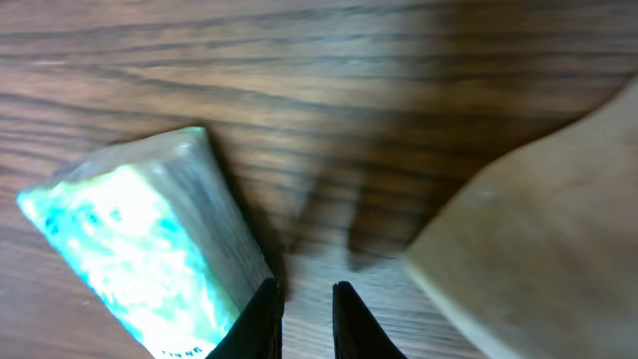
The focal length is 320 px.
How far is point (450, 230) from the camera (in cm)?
8.6
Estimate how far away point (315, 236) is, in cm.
10.1
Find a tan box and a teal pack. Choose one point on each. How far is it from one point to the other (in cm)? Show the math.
Tan box: pixel (539, 239), depth ~ 8.0 cm
Teal pack: pixel (140, 248), depth ~ 8.8 cm
Gap across the image ~ 10.4 cm
Depth gap = 8.8 - 8.0 = 0.8 cm
Total distance = sqrt(gap across the image**2 + depth gap**2) = sqrt(10.4**2 + 0.8**2) = 10.4 cm
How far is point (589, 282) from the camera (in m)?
0.081
